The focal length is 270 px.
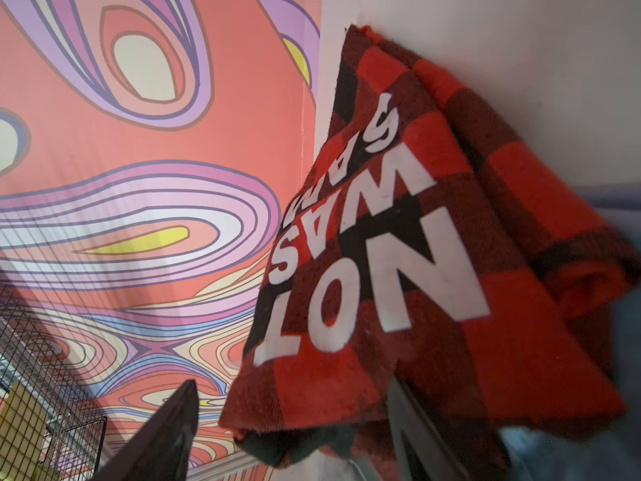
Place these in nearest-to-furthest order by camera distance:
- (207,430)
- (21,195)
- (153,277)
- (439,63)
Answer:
(439,63) < (21,195) < (153,277) < (207,430)

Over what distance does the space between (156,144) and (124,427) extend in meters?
0.62

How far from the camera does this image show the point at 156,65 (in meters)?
0.27

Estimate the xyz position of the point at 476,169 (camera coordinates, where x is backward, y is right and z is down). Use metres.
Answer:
(-0.110, 0.060, -0.026)

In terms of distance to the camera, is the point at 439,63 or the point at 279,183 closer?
the point at 439,63

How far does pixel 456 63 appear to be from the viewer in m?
0.14

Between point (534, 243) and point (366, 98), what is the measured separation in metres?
0.13

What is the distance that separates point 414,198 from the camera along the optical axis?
0.11m

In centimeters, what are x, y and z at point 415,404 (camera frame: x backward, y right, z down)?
(-7.5, 2.5, 4.1)

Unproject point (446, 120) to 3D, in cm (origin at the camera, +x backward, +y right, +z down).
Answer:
(-12.6, 5.5, -5.0)

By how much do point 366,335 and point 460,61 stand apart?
0.13 metres

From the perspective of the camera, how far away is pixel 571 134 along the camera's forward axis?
4.17 inches

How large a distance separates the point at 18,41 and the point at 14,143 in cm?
9.5

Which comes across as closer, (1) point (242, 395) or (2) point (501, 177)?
(2) point (501, 177)

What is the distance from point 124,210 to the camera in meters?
0.34

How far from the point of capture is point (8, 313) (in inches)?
13.32

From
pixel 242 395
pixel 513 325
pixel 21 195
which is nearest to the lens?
pixel 513 325

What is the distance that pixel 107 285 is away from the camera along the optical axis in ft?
1.26

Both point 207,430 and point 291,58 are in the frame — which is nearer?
point 291,58

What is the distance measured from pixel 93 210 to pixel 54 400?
33.6 cm

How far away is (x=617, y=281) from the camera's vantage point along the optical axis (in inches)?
3.13

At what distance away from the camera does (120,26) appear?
245 mm

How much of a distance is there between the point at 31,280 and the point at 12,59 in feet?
0.86
